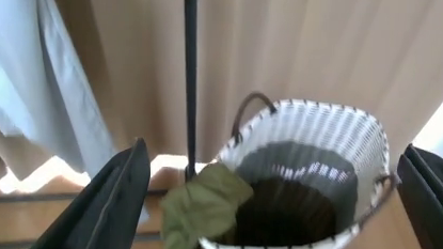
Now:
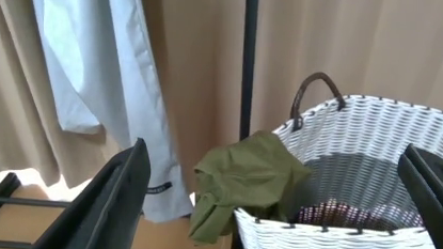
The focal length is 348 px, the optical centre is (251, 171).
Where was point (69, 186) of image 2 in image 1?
[20, 178]
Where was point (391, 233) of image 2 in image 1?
out of view
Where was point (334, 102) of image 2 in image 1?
[267, 111]
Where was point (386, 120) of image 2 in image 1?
[310, 118]
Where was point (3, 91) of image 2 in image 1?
out of view
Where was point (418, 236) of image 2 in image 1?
[330, 248]
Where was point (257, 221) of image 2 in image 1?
[217, 248]
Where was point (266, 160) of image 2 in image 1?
[218, 194]
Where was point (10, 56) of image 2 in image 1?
out of view
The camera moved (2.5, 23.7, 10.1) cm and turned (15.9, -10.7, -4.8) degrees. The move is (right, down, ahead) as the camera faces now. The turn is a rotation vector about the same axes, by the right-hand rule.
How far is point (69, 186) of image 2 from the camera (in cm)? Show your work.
Same point in image 1: (20, 178)
Lens distortion: small
Without the rotation = (20, 178) rotated by (-15.9, 10.7, 4.8) degrees = (94, 256)
Disparity in y = 256 - 186 = 70 px
Pixels from centre = 256 - 171 = 85 px
Depth = (focal length * move down - pixels from centre * move ahead) / disparity = (348 * 23.7 - 85 * 10.1) / 70 = (8247.6 - 858.5) / 70 = 7389.1 / 70 = 105.6 cm
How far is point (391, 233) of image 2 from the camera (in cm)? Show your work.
Same point in image 1: out of view, so can't triangulate
Estimated depth: about 42.5 cm
